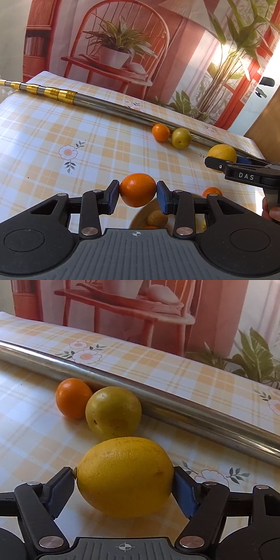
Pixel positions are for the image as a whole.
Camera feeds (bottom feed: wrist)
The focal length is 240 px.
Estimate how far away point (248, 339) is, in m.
0.508
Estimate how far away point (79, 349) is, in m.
0.337
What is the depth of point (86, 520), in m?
0.158
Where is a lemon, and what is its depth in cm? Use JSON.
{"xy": [125, 476], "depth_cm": 11.9}
